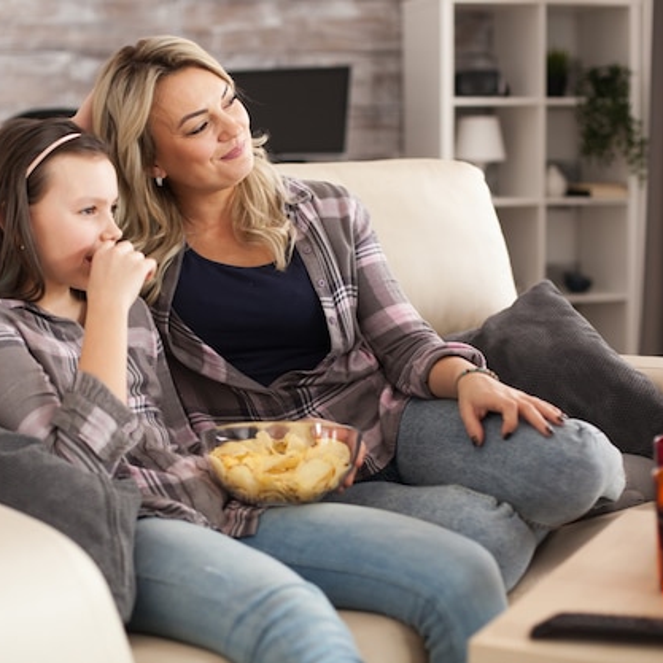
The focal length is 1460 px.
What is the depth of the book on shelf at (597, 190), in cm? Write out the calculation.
Endpoints: (567, 189), (628, 192)
Actual size ≈ 22.2 cm
Size in pixels = √((628 - 567)² + (192 - 189)²) = 61 px
Depth = focal length · actual size / size in pixels = 1460 · 22.2 / 61 = 531.3 cm
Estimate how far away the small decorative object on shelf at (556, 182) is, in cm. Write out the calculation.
Endpoints: (555, 164), (555, 197)
Actual size ≈ 12.3 cm
Size in pixels = 197 - 164 = 33 px
Depth = focal length · actual size / size in pixels = 1460 · 12.3 / 33 = 544.2 cm
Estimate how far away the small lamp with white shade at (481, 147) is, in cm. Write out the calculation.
Endpoints: (483, 114), (483, 172)
Actual size ≈ 21.0 cm
Size in pixels = 172 - 114 = 58 px
Depth = focal length · actual size / size in pixels = 1460 · 21.0 / 58 = 528.6 cm
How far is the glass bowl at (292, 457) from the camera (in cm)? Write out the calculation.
Endpoints: (208, 463), (361, 457)
Actual size ≈ 19.1 cm
Size in pixels = √((361 - 208)² + (463 - 457)²) = 153 px
Depth = focal length · actual size / size in pixels = 1460 · 19.1 / 153 = 182.3 cm
